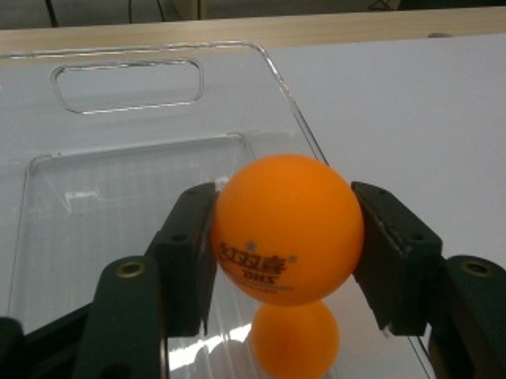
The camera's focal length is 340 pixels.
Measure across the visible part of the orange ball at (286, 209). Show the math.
True span ≈ 3.4 cm
Edge pixels: (286, 155), (286, 303)
Span in the image = 303 − 155 = 148 px
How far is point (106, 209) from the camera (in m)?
0.22
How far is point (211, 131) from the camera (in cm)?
26.7
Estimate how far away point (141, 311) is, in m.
0.06
